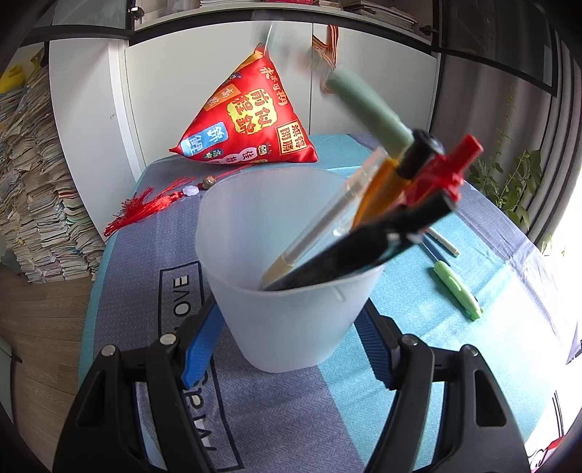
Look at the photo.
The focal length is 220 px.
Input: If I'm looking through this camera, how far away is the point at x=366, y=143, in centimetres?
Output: 42.2
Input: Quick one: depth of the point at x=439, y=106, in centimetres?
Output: 66.3
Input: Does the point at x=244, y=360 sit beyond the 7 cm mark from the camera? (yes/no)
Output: yes
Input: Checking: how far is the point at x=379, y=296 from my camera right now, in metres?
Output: 0.161
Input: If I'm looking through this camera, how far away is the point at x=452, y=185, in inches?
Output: 1.6
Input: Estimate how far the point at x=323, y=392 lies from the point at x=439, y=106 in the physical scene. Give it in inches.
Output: 40.9
